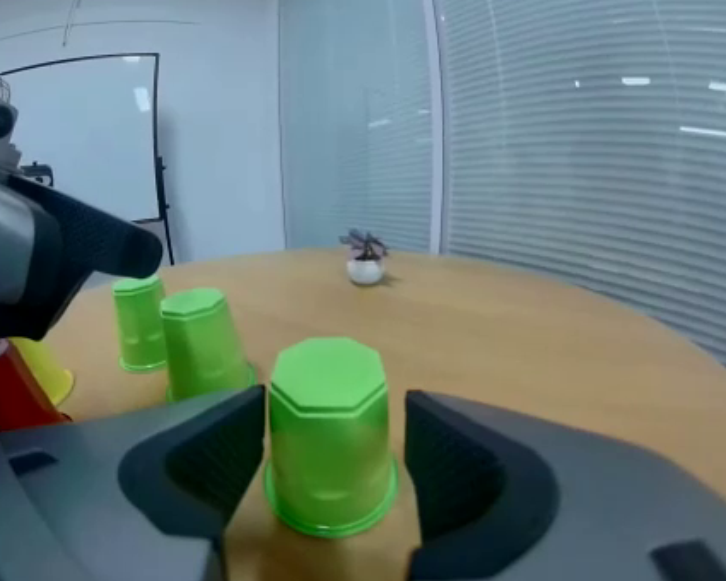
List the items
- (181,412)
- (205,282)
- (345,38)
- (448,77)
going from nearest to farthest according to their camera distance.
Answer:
1. (181,412)
2. (205,282)
3. (448,77)
4. (345,38)

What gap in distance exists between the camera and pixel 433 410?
3.24 inches

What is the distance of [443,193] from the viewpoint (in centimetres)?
66.9

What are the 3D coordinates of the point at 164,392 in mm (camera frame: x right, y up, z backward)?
(-159, -88, -172)

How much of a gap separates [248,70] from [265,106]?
10.77 inches

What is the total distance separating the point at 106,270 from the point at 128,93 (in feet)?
5.017

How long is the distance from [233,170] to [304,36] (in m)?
0.859

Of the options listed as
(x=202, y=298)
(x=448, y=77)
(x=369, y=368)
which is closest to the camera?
(x=369, y=368)

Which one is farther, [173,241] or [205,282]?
[173,241]

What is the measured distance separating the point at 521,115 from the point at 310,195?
0.980 metres

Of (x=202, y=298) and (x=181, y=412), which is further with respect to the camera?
(x=202, y=298)

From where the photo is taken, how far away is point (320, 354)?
10.7 centimetres

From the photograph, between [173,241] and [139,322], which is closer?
[139,322]

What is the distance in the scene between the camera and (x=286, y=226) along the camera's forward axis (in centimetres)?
150.2

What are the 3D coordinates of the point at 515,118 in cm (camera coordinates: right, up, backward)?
(35.7, 37.7, -47.5)

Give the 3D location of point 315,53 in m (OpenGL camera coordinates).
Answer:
(-0.200, 1.113, -0.915)

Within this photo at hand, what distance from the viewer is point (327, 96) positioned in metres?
0.931

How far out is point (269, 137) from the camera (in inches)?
53.77

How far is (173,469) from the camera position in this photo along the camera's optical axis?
0.045 m

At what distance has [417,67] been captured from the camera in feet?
1.961

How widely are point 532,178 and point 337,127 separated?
0.780 m

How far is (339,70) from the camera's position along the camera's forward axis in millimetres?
835

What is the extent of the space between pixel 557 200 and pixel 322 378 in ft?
1.984
